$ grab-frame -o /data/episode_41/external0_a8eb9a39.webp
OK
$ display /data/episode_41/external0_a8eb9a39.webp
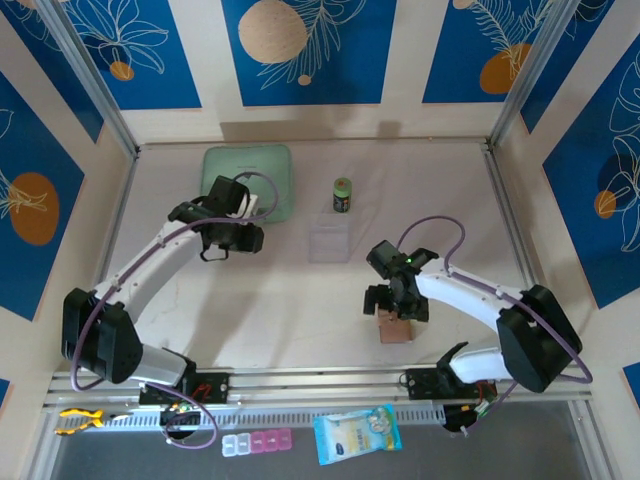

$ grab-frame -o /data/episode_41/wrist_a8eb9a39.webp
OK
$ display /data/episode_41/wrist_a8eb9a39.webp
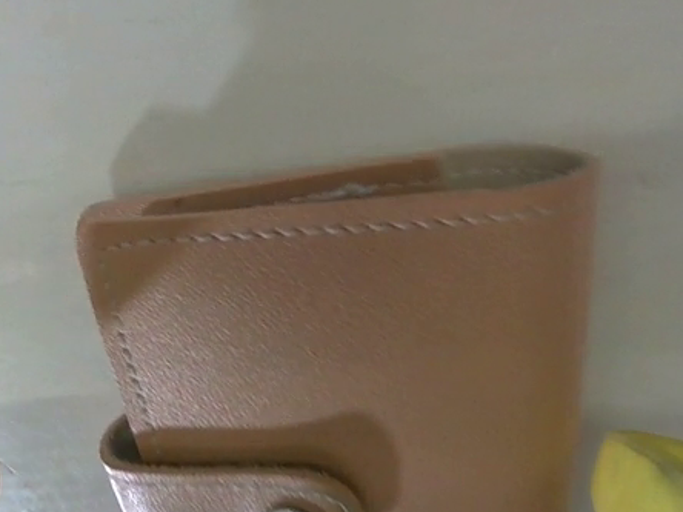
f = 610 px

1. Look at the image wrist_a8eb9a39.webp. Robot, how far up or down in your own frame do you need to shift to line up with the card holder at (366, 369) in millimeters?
18 millimetres up
